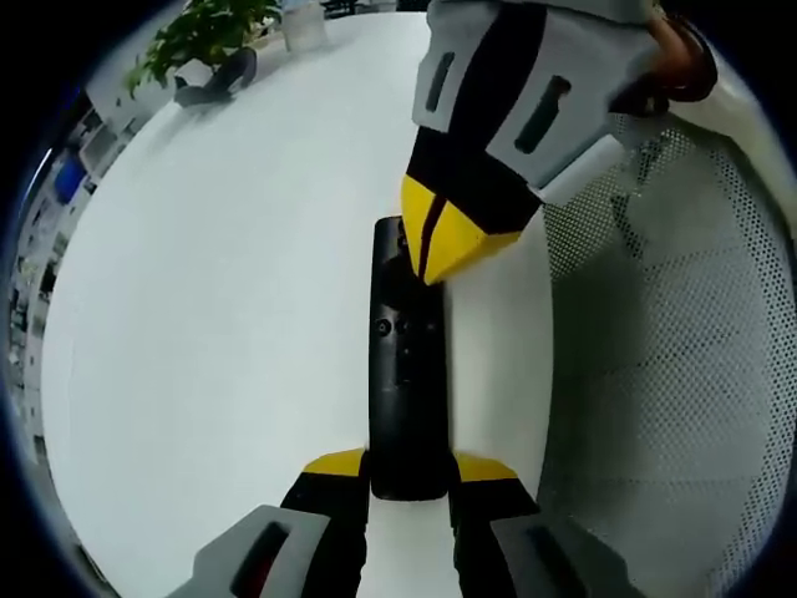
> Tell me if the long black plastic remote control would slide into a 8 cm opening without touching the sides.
Yes
